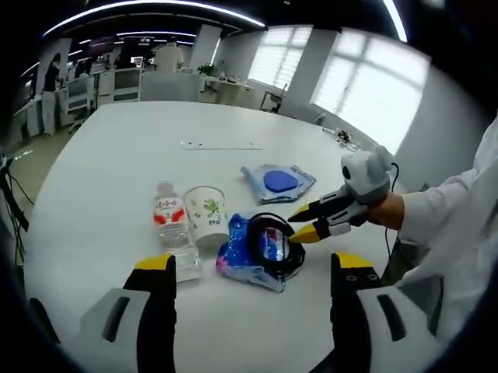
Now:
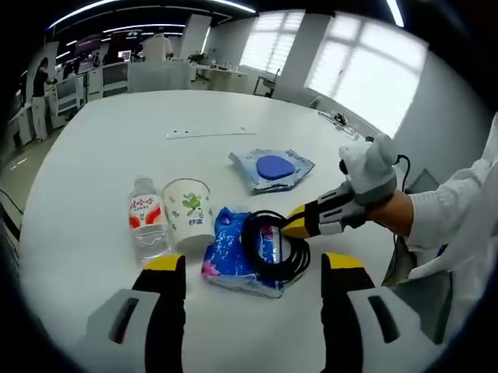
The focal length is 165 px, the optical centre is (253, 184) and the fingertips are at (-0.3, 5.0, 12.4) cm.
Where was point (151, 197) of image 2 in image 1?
[175, 200]
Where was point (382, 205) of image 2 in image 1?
[379, 203]
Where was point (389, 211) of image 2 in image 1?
[384, 208]
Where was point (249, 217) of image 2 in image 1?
[254, 218]
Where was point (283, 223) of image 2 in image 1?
[287, 229]
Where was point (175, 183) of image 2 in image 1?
[197, 190]
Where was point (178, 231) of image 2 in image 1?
[199, 229]
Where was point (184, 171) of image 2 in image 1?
[198, 179]
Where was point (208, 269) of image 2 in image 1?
[221, 263]
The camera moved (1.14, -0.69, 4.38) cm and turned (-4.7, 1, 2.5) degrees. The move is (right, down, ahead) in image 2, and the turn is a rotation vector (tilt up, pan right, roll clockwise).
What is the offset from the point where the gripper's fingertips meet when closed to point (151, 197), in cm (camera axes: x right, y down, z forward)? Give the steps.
Same point in image 1: (175, 200)
Lens distortion: too large to triangulate
Depth ≈ 18.2 cm
Right of the camera ≈ -13.2 cm
Down from the camera ≈ 1.7 cm
From the fingertips = (right, down, depth) − fingertips = (-13.2, 1.7, 18.2) − (-0.3, 5.0, 12.4) = (-12.9, -3.3, 5.8) cm
Between the fingers? no
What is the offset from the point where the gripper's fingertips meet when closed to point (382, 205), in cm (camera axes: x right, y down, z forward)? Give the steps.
Same point in image 1: (379, 203)
Lens distortion: too large to triangulate
Depth ≈ 15.9 cm
Right of the camera ≈ 16.3 cm
Down from the camera ≈ 2.6 cm
From the fingertips = (right, down, depth) − fingertips = (16.3, 2.6, 15.9) − (-0.3, 5.0, 12.4) = (16.6, -2.4, 3.5) cm
Between the fingers? no
